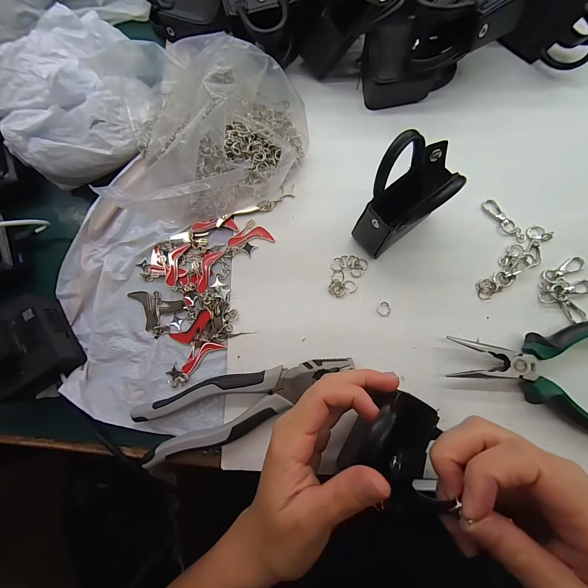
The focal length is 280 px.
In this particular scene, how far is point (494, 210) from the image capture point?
27.5cm

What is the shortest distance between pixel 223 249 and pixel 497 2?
30.8 cm

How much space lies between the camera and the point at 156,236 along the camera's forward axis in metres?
0.29

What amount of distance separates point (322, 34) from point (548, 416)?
1.284ft

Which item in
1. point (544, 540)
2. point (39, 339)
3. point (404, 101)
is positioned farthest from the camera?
point (404, 101)

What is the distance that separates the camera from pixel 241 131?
0.916ft

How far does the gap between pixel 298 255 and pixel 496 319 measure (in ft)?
0.63

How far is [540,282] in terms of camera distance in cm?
26.0

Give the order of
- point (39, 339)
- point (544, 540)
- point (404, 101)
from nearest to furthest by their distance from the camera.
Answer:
point (544, 540) < point (39, 339) < point (404, 101)

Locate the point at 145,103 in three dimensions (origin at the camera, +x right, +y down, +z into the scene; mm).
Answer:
(-152, -195, 290)

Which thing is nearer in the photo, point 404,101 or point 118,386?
point 118,386

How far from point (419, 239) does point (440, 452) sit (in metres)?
0.19

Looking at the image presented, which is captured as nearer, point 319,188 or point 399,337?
point 399,337

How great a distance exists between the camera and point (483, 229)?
10.85 inches

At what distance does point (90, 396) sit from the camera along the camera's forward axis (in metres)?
0.26

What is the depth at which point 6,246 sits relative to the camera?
0.29m

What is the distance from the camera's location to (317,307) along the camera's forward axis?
27.5cm

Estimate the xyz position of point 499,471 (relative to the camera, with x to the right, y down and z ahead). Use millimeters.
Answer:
(94, 82, 130)

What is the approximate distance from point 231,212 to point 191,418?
0.662 ft

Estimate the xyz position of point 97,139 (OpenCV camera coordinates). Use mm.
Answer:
(-193, -152, 278)

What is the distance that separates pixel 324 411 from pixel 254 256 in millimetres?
167

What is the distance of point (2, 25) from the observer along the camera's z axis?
344 mm
